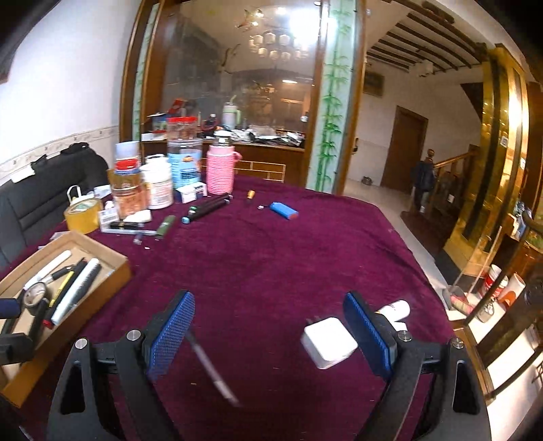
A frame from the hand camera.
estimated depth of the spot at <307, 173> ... 50.1 in.
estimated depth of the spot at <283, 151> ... 47.3 in.
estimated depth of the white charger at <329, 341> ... 7.9 in.
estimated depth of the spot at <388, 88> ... 125.4 in.
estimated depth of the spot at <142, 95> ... 42.8 in.
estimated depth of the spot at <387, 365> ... 2.2 in.
